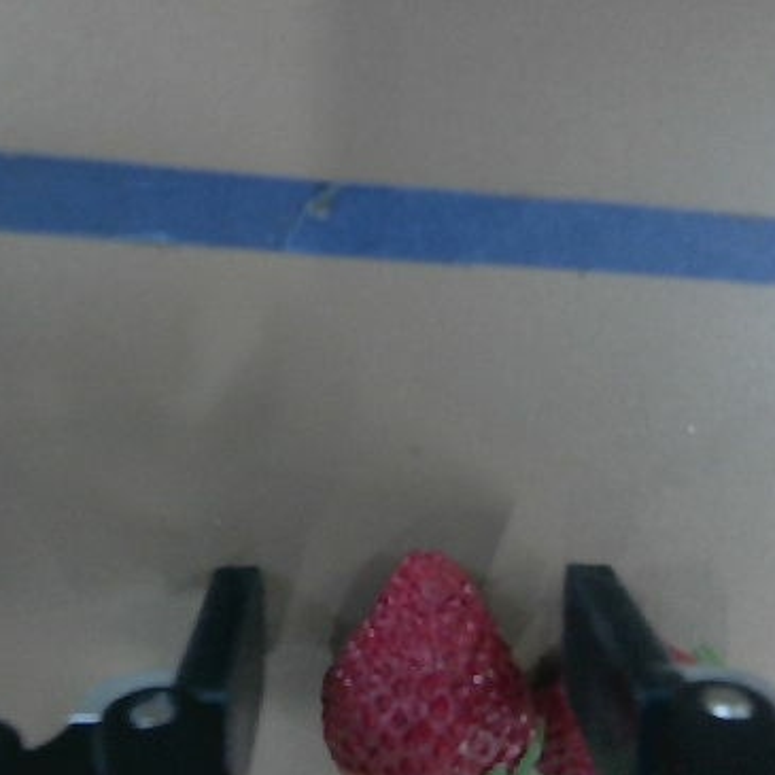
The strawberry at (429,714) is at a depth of 6 inches.
